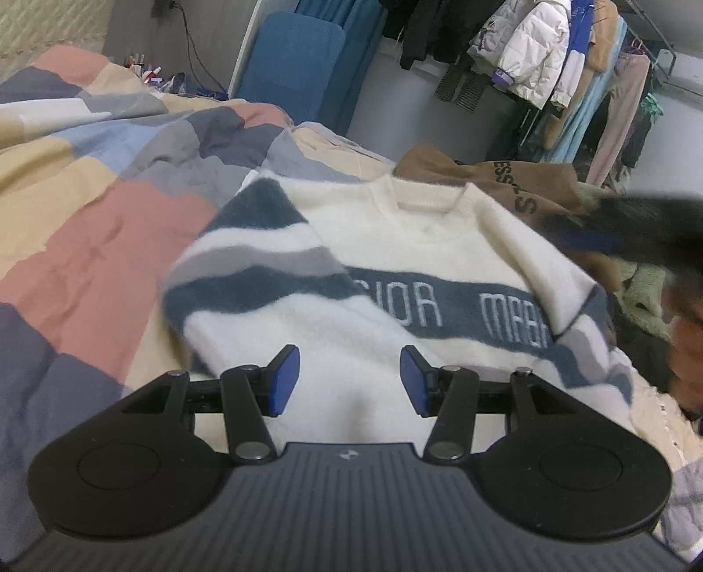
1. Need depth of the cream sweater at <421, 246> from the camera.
38.6 cm
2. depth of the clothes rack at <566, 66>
99.0 cm
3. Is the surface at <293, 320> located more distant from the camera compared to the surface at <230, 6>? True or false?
false
